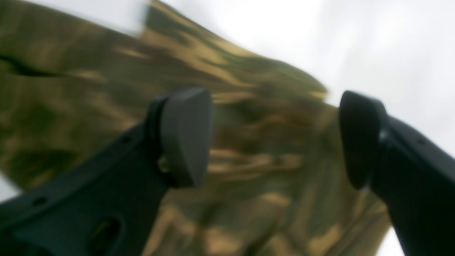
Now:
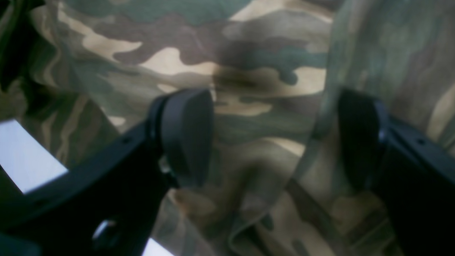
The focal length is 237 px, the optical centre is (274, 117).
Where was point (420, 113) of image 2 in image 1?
[302, 187]
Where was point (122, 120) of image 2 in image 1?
hidden
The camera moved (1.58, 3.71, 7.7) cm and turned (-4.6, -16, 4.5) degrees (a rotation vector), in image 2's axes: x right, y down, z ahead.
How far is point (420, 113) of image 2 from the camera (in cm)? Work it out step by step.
Match in image 1: (302, 187)
Lens distortion: small
Corrected for the turn = (302, 187) rotated by (4.6, 16, -4.5) degrees = (377, 166)
Shift in y = 166 − 113 = 53 px
Pixels from centre = 166 − 117 = 49 px
Depth = (focal length × move down − pixels from centre × move ahead) ÷ shift = (237 × 3.71 − 49 × 7.7) ÷ 53 = (879.27 − 377.3) ÷ 53 = 501.97 ÷ 53 = 9.5 cm
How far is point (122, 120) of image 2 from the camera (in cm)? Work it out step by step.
Match in image 1: hidden, so can't triangulate
Depth by eye ≈ 12.8 cm
